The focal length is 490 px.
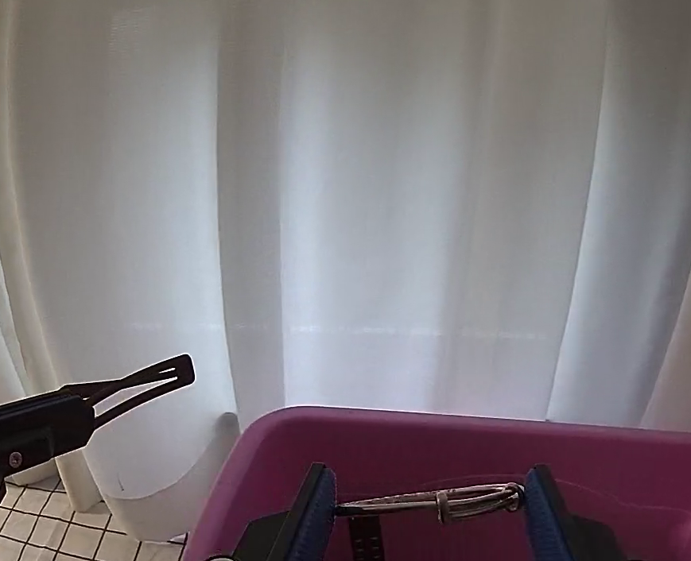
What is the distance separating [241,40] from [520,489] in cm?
28.2

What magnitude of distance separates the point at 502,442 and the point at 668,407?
5.46 inches

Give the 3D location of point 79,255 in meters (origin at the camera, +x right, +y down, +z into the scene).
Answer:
(-0.193, -0.025, 0.317)

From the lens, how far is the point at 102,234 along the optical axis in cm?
31.8

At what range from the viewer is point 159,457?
0.382 metres

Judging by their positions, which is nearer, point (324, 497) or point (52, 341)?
point (324, 497)

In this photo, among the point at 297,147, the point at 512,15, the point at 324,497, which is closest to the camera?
the point at 324,497

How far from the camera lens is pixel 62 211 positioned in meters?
0.306

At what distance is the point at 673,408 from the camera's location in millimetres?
293

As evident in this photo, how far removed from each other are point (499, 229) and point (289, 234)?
0.139m

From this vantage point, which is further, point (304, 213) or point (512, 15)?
point (304, 213)

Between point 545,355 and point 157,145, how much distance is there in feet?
1.016

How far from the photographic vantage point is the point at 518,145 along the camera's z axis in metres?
0.259

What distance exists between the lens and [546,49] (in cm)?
23.6

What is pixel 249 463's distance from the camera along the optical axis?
264mm

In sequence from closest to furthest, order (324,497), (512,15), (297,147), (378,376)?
1. (324,497)
2. (512,15)
3. (297,147)
4. (378,376)

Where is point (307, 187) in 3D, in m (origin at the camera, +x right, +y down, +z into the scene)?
(-0.027, -0.064, 0.334)

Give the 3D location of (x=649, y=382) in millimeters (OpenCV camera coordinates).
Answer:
(254, 79, 349)

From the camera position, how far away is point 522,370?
31.3 cm

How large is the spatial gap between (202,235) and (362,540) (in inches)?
10.23

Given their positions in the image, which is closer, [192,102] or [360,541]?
[360,541]

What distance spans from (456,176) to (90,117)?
0.830 ft

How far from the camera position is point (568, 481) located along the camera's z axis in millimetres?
287
